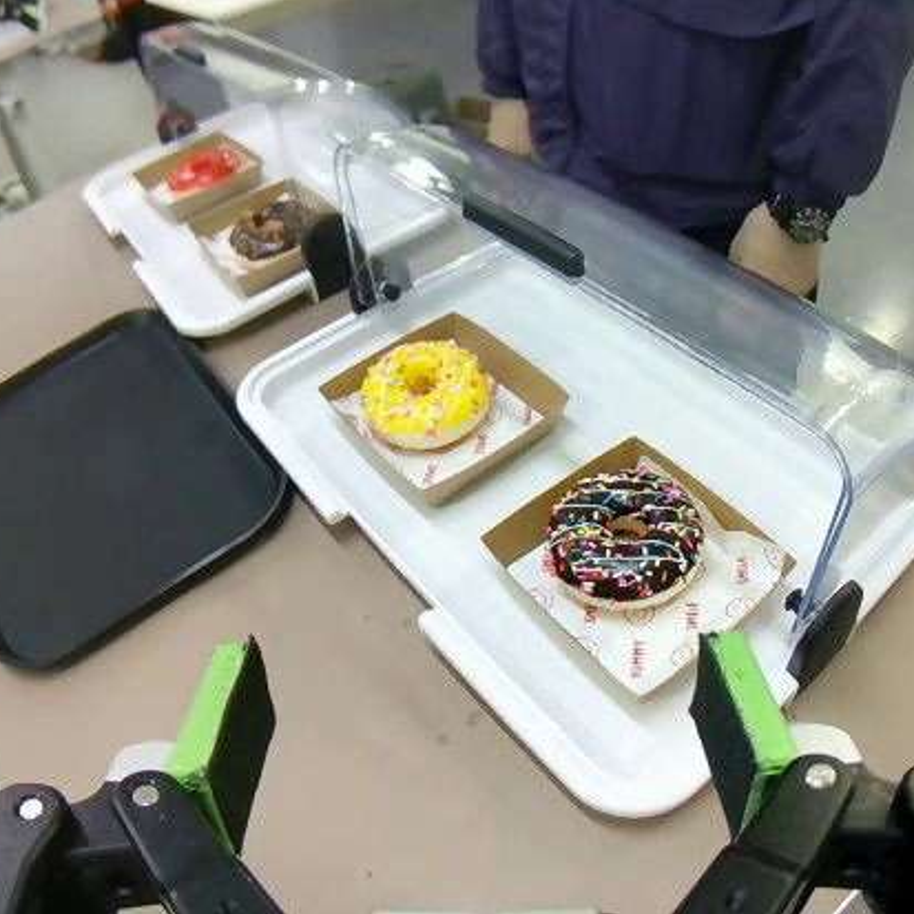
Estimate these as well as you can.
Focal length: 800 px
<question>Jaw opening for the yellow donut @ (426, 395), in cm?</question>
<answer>The yellow donut @ (426, 395): about 9.0 cm.</answer>
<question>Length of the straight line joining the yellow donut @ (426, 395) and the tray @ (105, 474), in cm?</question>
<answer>27.4 cm or so.</answer>
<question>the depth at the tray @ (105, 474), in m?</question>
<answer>0.576 m.</answer>
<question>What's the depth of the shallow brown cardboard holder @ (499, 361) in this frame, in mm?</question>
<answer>Looks like 605 mm.</answer>
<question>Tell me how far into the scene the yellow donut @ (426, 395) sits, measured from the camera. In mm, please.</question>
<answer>That's 565 mm.</answer>
